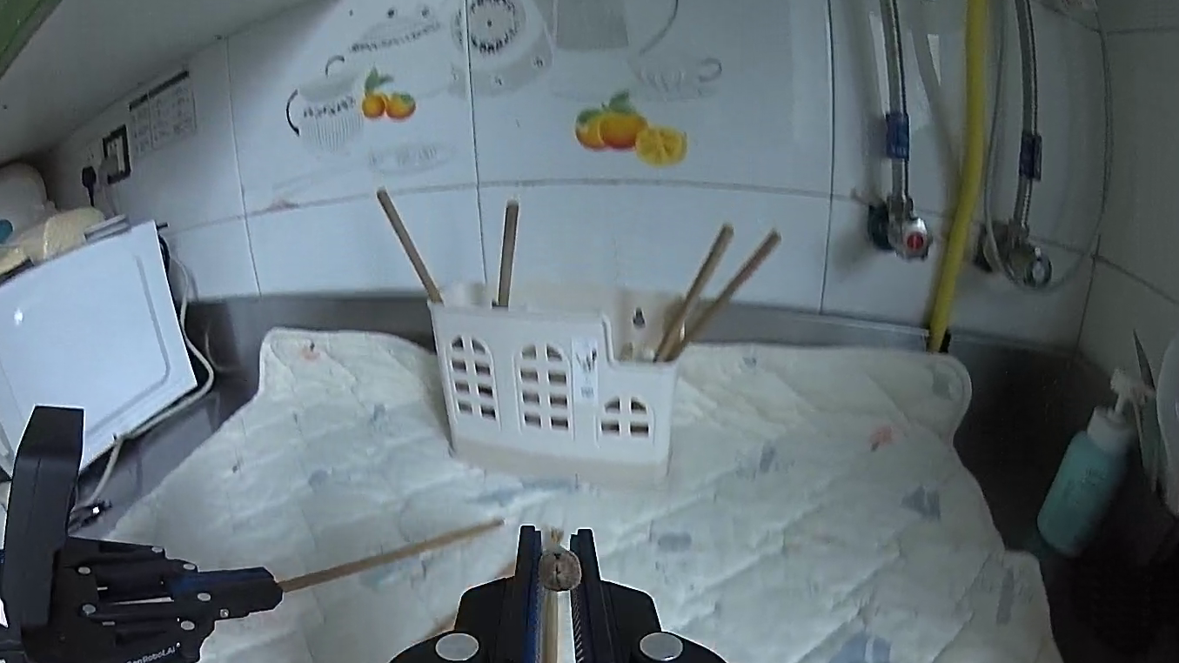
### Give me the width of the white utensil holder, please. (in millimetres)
189

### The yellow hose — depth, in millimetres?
400

